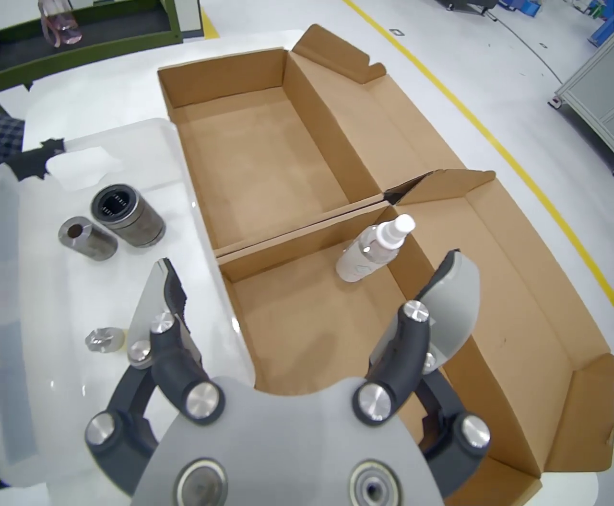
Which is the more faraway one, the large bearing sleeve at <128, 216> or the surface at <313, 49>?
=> surface at <313, 49>
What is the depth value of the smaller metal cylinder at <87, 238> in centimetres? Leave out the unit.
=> 24.3
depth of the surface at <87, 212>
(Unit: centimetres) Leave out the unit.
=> 30.7
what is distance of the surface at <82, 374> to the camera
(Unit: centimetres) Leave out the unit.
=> 23.4
